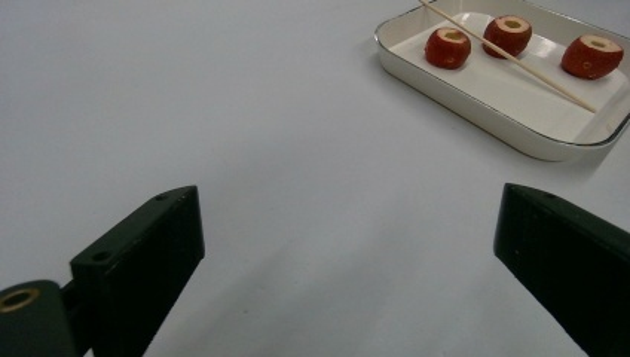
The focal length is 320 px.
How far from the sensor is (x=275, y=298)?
0.401 ft

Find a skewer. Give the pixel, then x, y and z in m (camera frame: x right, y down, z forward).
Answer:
(513, 60), at (0.135, -0.081, 0.218)

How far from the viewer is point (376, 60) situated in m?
0.228

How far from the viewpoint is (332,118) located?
0.188 metres

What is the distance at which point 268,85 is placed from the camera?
205 mm

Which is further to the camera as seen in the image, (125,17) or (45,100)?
(125,17)

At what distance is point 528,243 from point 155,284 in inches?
3.43

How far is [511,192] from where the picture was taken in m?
0.084

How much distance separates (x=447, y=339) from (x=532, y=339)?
3.1cm

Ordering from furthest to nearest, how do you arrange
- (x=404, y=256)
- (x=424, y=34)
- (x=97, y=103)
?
(x=424, y=34)
(x=97, y=103)
(x=404, y=256)

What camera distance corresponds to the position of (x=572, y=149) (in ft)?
0.508

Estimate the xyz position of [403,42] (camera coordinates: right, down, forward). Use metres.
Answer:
(0.066, -0.102, 0.240)

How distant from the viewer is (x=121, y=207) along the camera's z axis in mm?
145

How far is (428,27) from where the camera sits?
25.5 centimetres

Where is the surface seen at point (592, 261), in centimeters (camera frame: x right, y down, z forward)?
(5.4, 1.6, 6.2)

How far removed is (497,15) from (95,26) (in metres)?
0.324

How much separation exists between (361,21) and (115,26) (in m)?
0.193

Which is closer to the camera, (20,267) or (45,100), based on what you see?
(20,267)
